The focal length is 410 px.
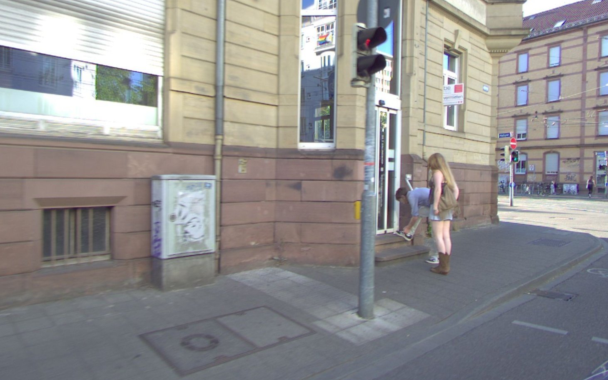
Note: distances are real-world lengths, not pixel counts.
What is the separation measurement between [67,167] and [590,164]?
2000 inches

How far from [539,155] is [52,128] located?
171 feet

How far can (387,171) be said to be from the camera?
8155 millimetres

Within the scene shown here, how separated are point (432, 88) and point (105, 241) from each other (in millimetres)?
8281

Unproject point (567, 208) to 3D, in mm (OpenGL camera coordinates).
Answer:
(11434, -767, -19464)

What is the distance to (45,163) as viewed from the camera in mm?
4163

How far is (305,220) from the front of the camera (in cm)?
651

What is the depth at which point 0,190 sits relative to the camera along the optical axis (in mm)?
3866

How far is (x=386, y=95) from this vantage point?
7.43m

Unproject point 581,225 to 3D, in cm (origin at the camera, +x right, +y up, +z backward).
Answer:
(840, -104, -1365)

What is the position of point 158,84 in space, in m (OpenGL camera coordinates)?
(-1.95, 1.37, -5.36)

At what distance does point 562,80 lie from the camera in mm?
46463

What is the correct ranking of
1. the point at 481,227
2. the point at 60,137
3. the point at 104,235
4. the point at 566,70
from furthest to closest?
1. the point at 566,70
2. the point at 481,227
3. the point at 104,235
4. the point at 60,137

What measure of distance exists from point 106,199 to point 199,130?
1566 millimetres

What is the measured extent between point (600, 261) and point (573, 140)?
44093 millimetres

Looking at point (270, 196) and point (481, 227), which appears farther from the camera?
point (481, 227)

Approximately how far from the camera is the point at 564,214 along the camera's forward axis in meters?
16.8

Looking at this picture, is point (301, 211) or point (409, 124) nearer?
point (301, 211)

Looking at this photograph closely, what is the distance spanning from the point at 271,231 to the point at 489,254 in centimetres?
415

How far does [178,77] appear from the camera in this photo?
532 cm

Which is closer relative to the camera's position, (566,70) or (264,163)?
(264,163)

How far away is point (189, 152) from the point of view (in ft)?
17.8

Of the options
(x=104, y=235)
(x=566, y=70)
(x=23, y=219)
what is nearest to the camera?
(x=23, y=219)
